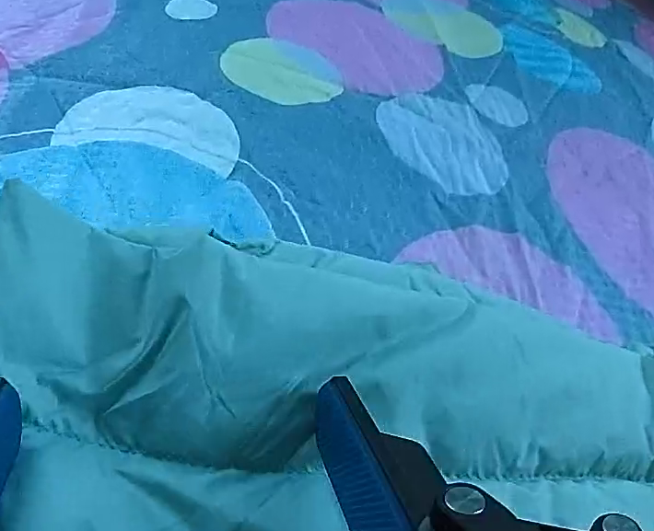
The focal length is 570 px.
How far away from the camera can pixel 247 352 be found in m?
0.12

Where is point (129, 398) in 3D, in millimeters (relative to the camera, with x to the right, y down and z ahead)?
(-42, 30, 117)

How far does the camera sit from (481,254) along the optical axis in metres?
0.25

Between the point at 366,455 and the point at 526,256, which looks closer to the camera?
the point at 366,455

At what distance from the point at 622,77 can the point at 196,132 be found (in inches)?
16.18

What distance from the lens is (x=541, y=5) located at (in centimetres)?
52.0

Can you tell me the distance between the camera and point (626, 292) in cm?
26.5

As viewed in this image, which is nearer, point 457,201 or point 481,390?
point 481,390

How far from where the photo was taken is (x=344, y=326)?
0.446 ft

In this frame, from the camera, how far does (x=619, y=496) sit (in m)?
0.14

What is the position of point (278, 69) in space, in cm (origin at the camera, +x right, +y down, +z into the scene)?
(-2.3, -10.8, 30.3)

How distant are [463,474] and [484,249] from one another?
0.14 m

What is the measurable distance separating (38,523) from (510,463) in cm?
11.4

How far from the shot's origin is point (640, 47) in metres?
0.55

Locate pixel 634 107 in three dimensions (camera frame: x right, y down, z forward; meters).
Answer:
(0.267, -0.124, 0.416)

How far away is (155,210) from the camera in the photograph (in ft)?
0.68

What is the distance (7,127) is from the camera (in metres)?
0.22

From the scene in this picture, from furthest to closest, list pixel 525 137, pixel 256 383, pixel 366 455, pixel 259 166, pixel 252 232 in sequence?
pixel 525 137
pixel 259 166
pixel 252 232
pixel 256 383
pixel 366 455

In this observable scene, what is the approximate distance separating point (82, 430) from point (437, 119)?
0.26 metres

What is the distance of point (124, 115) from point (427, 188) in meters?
0.14

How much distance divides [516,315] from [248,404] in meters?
0.08

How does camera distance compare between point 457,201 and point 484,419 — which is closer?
point 484,419

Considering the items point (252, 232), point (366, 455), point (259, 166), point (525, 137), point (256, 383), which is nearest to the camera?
point (366, 455)
